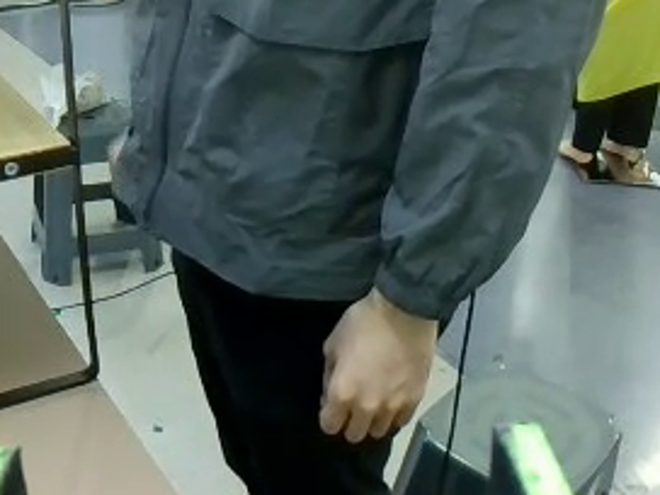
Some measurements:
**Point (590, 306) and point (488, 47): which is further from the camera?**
Point (590, 306).

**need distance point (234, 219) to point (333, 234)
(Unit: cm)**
8.0 centimeters.

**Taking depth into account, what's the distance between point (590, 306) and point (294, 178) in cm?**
184.9 centimeters.

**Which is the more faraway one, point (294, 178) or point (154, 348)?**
Point (154, 348).

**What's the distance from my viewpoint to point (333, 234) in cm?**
65.9 centimeters.

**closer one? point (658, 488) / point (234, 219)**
Point (234, 219).

